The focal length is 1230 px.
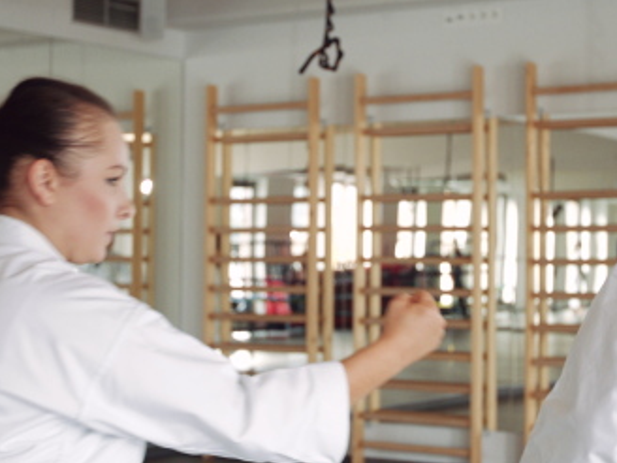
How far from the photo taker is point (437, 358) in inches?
279

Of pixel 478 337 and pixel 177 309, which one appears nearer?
pixel 478 337

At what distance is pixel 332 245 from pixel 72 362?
19.5ft

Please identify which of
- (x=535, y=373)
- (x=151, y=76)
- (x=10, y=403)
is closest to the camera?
(x=10, y=403)

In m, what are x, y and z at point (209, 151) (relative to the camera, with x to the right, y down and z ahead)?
(-0.62, -0.50, 7.72)

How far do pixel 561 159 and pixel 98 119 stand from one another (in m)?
5.39

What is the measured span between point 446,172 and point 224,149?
150 centimetres

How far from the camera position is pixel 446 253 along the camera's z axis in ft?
23.5

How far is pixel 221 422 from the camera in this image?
55.6 inches

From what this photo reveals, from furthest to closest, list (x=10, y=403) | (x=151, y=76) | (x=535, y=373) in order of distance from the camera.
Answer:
(x=151, y=76) > (x=535, y=373) > (x=10, y=403)

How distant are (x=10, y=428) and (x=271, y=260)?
20.2ft

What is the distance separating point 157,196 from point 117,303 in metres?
6.64

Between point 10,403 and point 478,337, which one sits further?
point 478,337

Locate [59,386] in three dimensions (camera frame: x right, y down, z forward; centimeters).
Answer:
(-28, 18, 140)

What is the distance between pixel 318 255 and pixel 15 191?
589 cm

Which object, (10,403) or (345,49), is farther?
(345,49)

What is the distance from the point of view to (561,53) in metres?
6.70

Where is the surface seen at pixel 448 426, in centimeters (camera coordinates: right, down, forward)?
(80, 112, 705)

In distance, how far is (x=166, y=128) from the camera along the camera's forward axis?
801 cm

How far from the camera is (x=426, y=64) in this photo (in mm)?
7119

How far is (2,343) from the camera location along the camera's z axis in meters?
1.41

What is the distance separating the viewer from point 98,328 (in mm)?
1400

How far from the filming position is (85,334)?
4.58 feet
